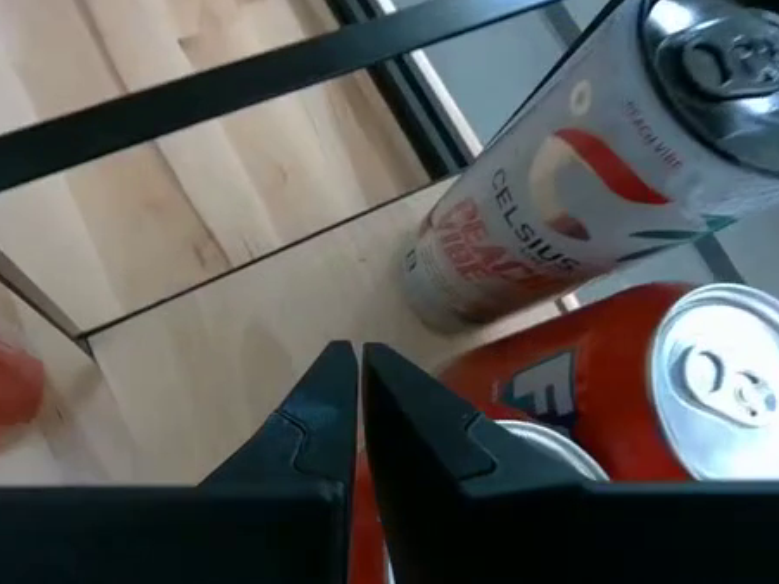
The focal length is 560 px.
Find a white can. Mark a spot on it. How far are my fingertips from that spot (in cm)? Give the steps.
Where the fingertips would meet: pixel (370, 371), depth: about 10.9 cm
White can: pixel (683, 126), depth: about 10.9 cm
Forward = object depth - fingertip depth = 10.9 - 10.9 = 0.0 cm
Right of the fingertips: about 6.1 cm
Down from the fingertips: about -4.8 cm
Straight-line distance = sqrt(forward^2 + right^2 + down^2) = sqrt(0.0^2 + 6.1^2 + (-4.8)^2) = 7.8 cm
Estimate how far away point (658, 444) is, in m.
0.126
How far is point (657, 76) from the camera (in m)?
0.110
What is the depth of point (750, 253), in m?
1.426
